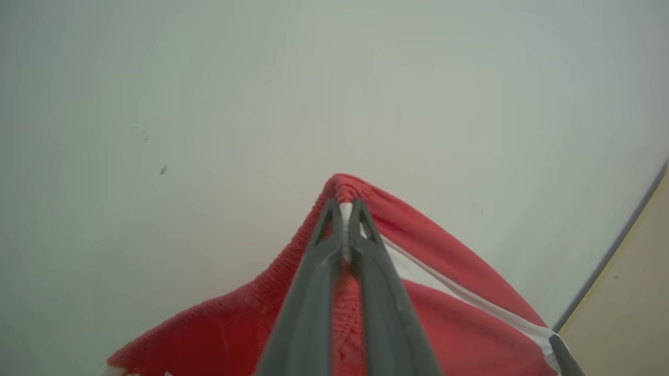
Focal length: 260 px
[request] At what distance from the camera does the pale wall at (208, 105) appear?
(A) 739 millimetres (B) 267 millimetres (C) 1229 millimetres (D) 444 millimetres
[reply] B
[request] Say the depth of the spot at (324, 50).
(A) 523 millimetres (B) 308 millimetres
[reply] B
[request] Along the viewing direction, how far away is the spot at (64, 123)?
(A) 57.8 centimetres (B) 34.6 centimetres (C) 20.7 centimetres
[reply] C
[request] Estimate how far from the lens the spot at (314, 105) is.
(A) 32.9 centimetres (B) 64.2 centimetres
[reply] A
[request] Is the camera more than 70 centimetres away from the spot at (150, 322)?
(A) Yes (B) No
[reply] B
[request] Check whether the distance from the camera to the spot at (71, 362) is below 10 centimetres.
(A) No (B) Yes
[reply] A
